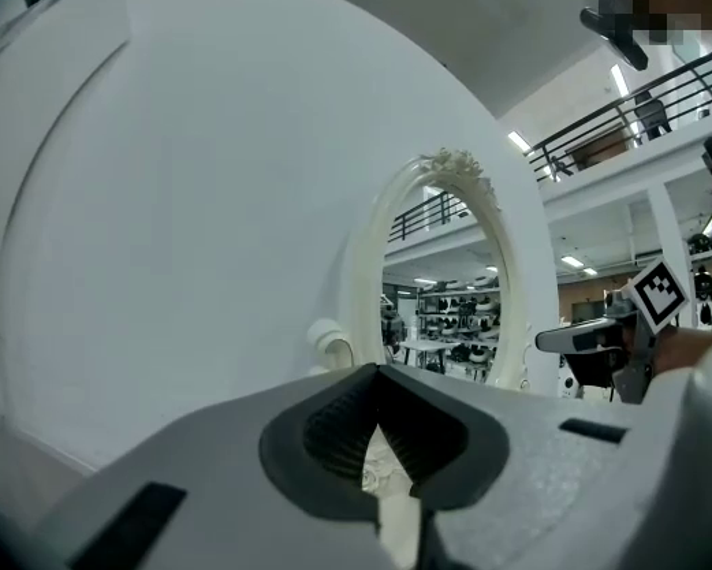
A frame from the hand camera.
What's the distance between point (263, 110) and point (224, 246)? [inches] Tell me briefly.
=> Approximately 11.7 in.
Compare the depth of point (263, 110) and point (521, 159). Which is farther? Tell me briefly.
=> Point (521, 159).
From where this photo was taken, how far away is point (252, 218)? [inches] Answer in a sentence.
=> I'd say 12.3 in.
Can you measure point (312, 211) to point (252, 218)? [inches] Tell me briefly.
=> Roughly 4.0 in.
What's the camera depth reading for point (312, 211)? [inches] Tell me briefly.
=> 13.7 in, roughly.
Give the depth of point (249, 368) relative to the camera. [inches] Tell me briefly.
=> 11.7 in, roughly.
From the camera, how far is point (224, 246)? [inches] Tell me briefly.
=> Close to 11.6 in.
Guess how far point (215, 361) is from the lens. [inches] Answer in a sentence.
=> The camera is 11.0 in from point (215, 361).
